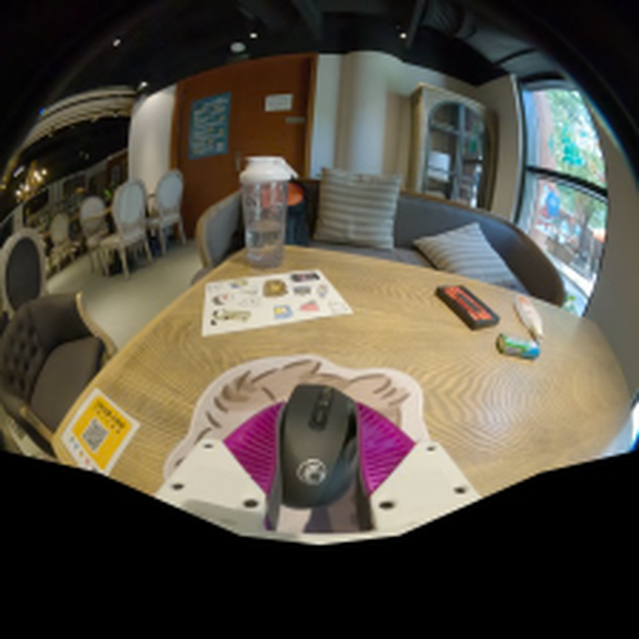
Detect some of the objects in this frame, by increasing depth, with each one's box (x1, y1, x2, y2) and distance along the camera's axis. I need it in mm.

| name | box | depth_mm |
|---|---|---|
| green battery | [496, 334, 539, 359] | 299 |
| white sticker sheet | [203, 271, 354, 337] | 384 |
| clear plastic bottle | [240, 157, 297, 268] | 387 |
| small white tube | [513, 294, 542, 342] | 391 |
| black and red box | [436, 285, 499, 331] | 403 |
| striped pillow | [414, 223, 522, 291] | 1077 |
| striped pillow | [314, 168, 402, 248] | 1207 |
| gray sofa | [194, 180, 565, 305] | 1229 |
| white chair | [100, 180, 151, 277] | 1698 |
| white chair | [145, 168, 185, 254] | 2230 |

